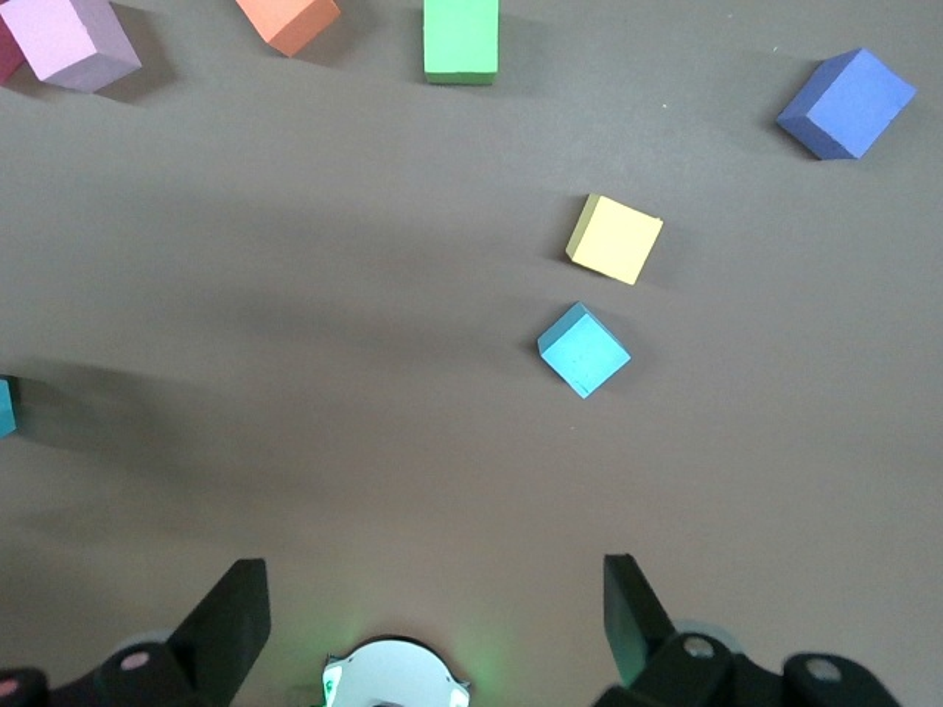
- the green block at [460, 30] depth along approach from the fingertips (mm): 326
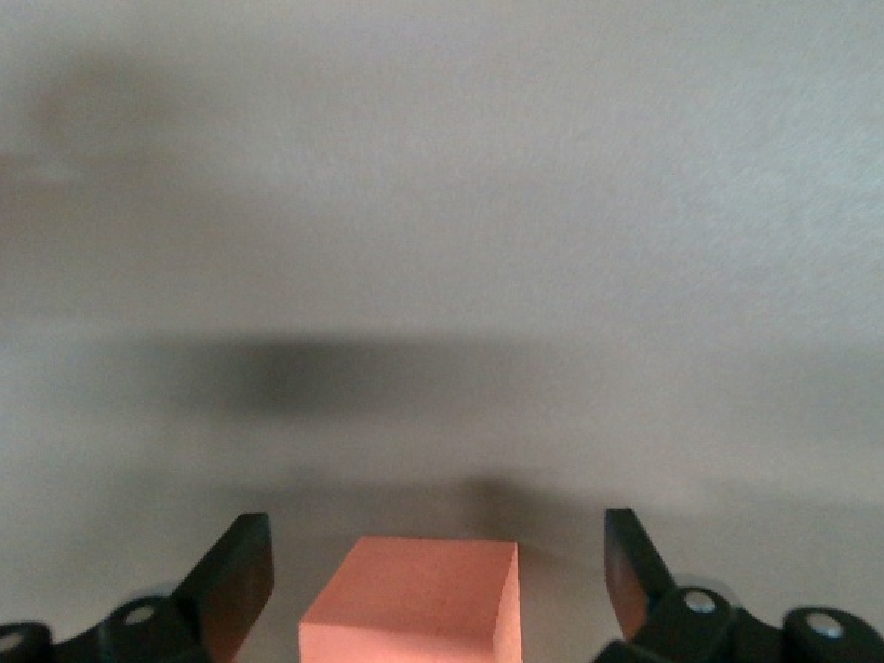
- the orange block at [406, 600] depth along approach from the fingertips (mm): 8
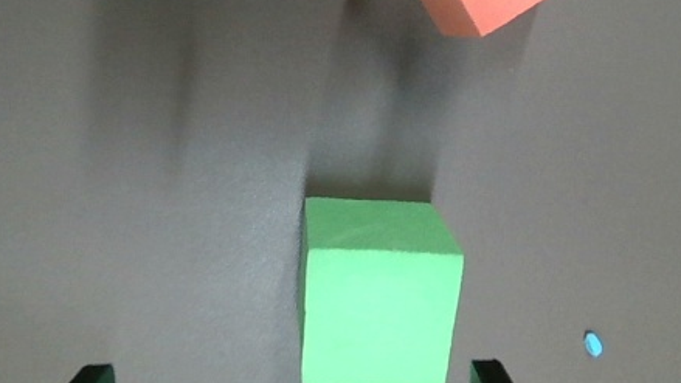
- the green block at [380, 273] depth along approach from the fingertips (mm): 69
